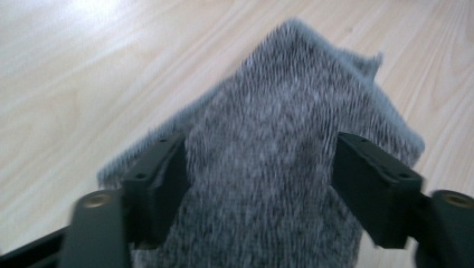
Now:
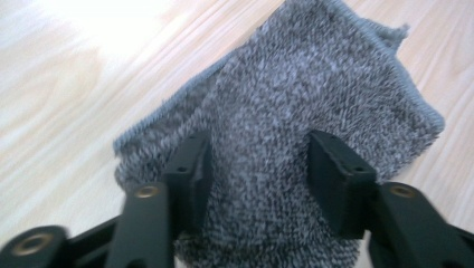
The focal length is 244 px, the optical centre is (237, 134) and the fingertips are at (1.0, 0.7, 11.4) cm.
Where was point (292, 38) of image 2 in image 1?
[275, 71]
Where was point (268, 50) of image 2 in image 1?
[254, 84]
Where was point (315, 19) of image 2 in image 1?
[296, 52]
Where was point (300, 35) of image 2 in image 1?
[283, 68]
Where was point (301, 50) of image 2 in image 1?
[284, 83]
